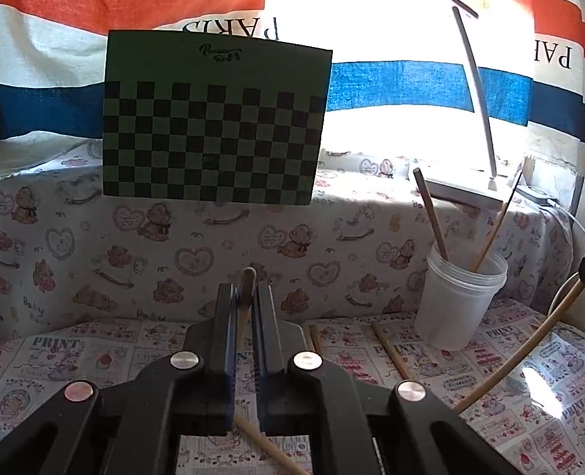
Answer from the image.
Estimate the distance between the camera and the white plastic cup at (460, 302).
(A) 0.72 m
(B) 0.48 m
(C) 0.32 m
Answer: C
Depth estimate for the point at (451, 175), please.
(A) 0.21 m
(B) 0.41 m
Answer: B
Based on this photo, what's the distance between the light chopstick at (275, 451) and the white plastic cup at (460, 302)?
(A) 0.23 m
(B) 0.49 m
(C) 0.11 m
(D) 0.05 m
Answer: A
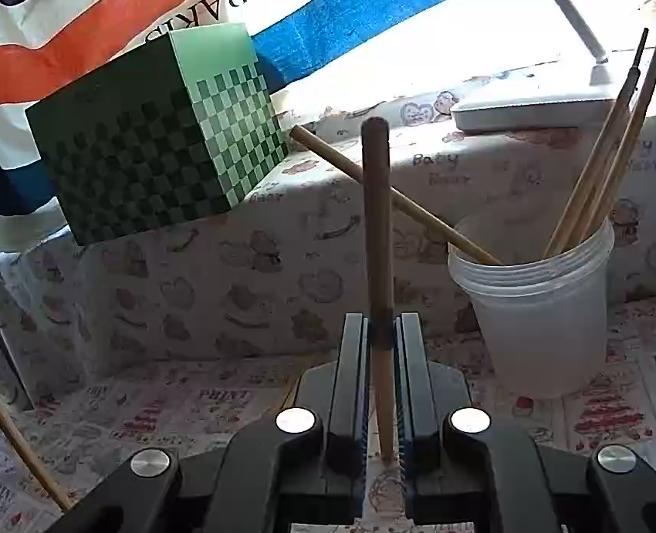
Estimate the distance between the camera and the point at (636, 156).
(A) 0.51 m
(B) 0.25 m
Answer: B
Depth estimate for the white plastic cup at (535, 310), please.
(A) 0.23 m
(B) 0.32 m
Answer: A
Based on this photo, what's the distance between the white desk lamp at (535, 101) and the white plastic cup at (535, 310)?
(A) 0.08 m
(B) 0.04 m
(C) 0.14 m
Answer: C
